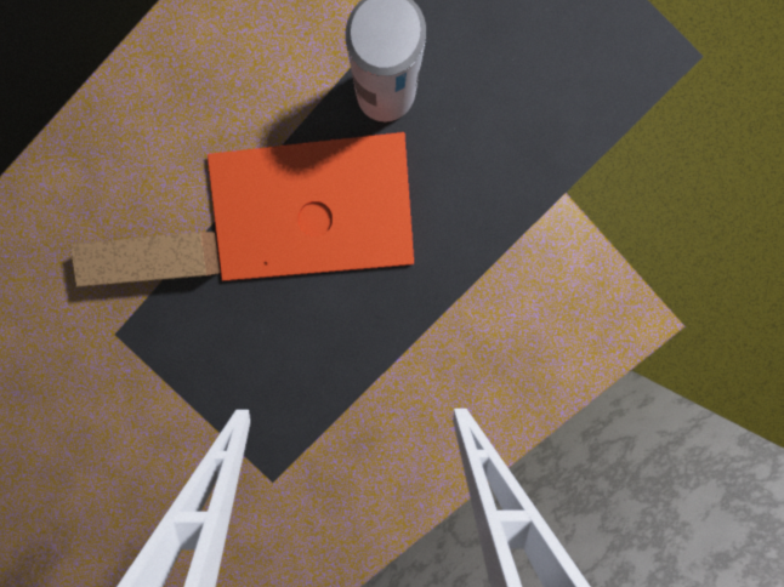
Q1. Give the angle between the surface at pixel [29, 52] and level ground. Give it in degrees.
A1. around 90 deg

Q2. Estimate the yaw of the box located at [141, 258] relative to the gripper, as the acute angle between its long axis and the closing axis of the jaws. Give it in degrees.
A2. around 5 deg

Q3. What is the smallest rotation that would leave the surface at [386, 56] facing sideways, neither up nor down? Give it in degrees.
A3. around 90 deg

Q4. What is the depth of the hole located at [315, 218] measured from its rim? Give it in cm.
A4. around 0.6 cm

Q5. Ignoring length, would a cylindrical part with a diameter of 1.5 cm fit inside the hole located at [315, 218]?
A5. yes

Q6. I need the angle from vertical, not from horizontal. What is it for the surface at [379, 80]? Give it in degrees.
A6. around 1 deg

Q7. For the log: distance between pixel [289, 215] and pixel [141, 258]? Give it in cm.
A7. around 14.0 cm

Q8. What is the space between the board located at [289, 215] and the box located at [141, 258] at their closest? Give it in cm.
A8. around 0.5 cm

